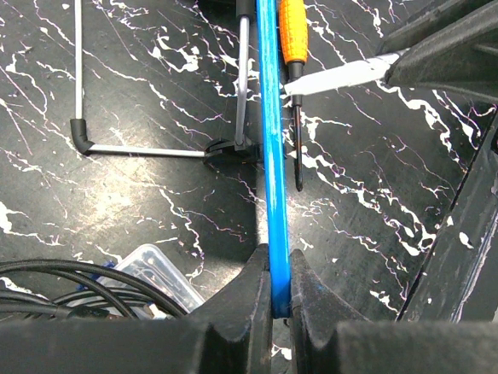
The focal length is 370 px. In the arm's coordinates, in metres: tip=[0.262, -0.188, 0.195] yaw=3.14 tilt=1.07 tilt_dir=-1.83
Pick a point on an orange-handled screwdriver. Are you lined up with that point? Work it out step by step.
Orange-handled screwdriver: pixel (289, 21)
Where the gripper would land if lowered vertically: (194, 255)
Error right in the picture: about 0.077 m
Error up in the picture: about 0.218 m
Picture right, in the arm's axes = (cos(yaw), sin(yaw)) = (cos(3.14), sin(3.14)) = (-1.000, 0.002)
Picture up, in the arm's axes = (-sin(yaw), cos(yaw)) = (-0.002, -1.000)
Move = error right * picture right + error up * picture up = 0.077 * (-1.000, 0.002) + 0.218 * (-0.002, -1.000) = (-0.077, -0.218) m
New position = tip + move = (0.262, -0.188) + (-0.077, -0.218) = (0.185, -0.406) m
Length of the move = sqrt((-0.077)^2 + (-0.218)^2) = 0.231 m
Lined up (within 0.02 m)? 0.231 >= 0.02, so no
